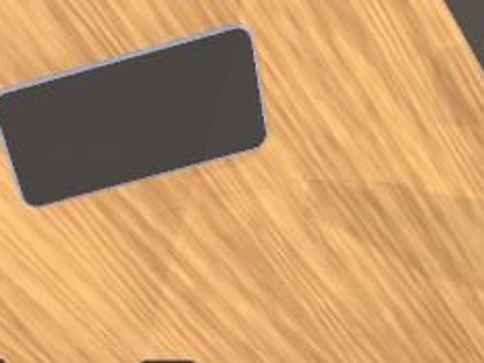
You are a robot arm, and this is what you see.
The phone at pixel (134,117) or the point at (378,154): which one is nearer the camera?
The phone at pixel (134,117).
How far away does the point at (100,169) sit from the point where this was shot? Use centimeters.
30.9 cm.
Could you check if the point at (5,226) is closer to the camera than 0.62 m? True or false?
True.
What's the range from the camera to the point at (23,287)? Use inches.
12.7 in.
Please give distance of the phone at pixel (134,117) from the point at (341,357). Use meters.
0.238 m.
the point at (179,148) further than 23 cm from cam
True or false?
True.
